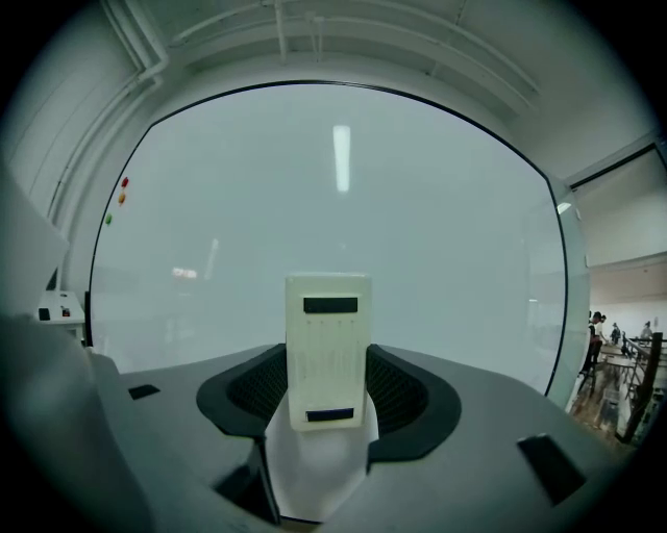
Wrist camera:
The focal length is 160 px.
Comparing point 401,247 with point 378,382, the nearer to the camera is point 378,382.
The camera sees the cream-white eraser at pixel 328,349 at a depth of 3 in.
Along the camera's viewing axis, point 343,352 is 3 in out.
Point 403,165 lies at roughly 6 in from the camera.
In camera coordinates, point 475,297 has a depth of 5 in.
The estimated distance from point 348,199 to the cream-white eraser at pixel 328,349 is 5 in.
